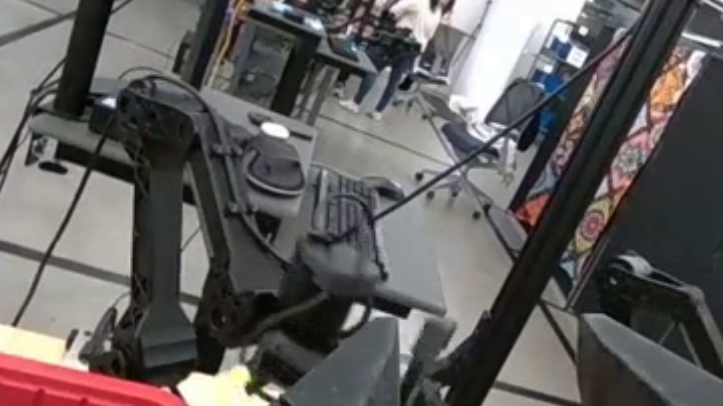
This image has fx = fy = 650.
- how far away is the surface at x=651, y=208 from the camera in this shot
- 3.69 meters.
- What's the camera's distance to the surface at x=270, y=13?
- 3.43 meters.
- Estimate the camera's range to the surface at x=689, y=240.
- 3.33 meters.
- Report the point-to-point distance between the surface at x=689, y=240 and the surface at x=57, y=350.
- 3.28 meters.
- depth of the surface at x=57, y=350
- 0.85 meters.
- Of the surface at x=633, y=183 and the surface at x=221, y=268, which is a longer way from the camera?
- The surface at x=633, y=183.
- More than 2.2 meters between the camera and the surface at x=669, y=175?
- Yes.
